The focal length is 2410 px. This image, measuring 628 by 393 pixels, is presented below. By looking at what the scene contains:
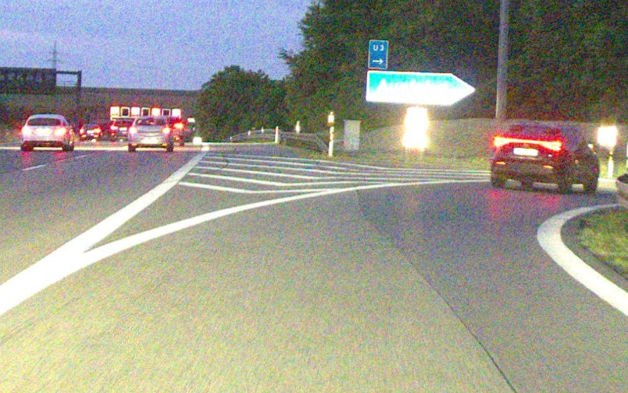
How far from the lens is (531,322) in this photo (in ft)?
56.1

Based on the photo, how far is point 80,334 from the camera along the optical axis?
15.7m

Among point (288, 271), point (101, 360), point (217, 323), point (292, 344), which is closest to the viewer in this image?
point (101, 360)

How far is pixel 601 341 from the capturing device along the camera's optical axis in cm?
1593

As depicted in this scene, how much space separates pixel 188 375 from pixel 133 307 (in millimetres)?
4292

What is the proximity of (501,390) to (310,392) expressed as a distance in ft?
3.44

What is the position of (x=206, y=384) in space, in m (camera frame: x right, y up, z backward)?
(-0.58, -1.01, -12.99)

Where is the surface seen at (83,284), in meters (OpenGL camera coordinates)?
(-1.90, -0.72, -19.89)

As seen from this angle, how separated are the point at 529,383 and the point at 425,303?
5.26 meters

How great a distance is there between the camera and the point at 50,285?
19.8 metres

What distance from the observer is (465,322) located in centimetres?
1687

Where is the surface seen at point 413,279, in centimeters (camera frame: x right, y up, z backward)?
(88, -73, -2132)

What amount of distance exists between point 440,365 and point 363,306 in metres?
4.16

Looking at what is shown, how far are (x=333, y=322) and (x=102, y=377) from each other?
3.63 m

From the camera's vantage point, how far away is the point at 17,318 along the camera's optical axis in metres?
16.7

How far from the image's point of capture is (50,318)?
55.1ft

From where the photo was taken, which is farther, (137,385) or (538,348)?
(538,348)

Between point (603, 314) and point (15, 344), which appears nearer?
point (15, 344)

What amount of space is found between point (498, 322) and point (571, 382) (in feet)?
11.5

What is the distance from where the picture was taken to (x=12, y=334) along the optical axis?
15565mm

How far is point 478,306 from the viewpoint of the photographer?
60.3ft

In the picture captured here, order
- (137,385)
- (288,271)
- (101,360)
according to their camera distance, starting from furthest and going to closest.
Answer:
(288,271) > (101,360) > (137,385)

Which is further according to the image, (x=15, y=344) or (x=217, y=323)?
(x=217, y=323)
